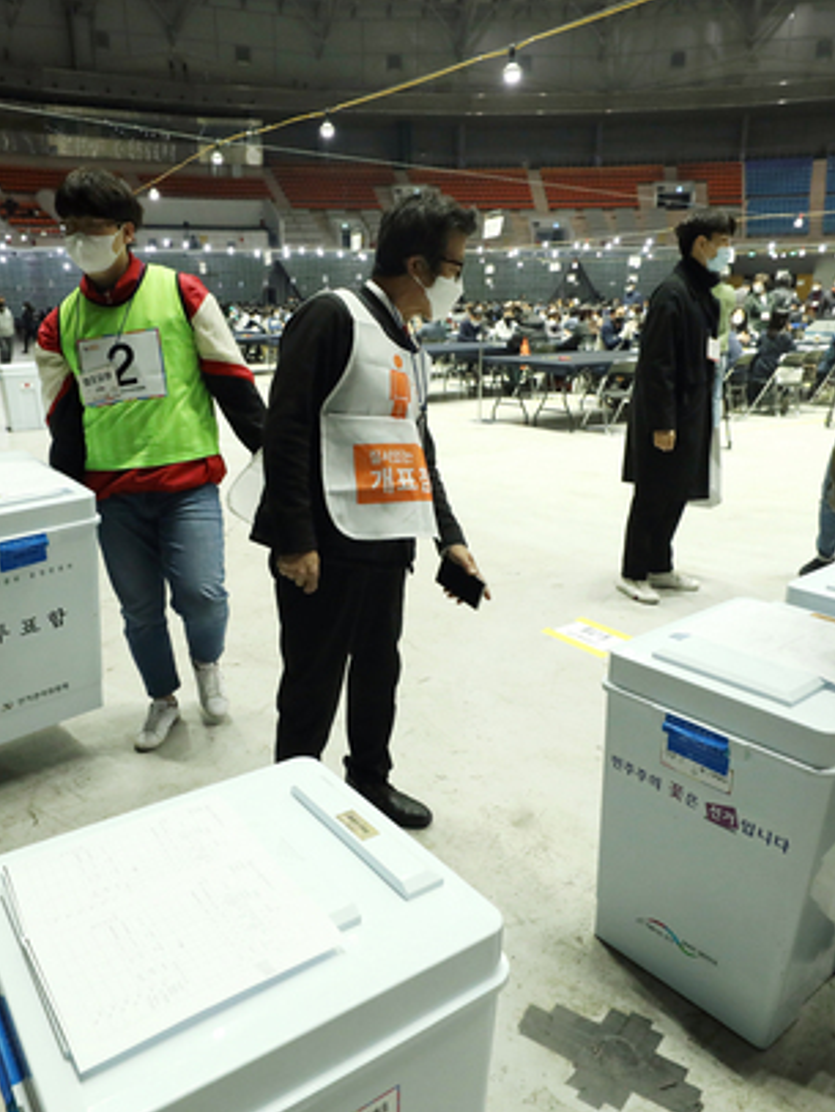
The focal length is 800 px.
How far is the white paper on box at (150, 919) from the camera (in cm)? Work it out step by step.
Edge pixels: (63, 1053), (330, 918)
True span ≈ 27.3 cm
Span in pixels = √((330 − 63)² + (1053 − 918)²) = 299 px
Distance = focal length × true span / span in pixels = 800 × 27.3 / 299 = 73.0 cm
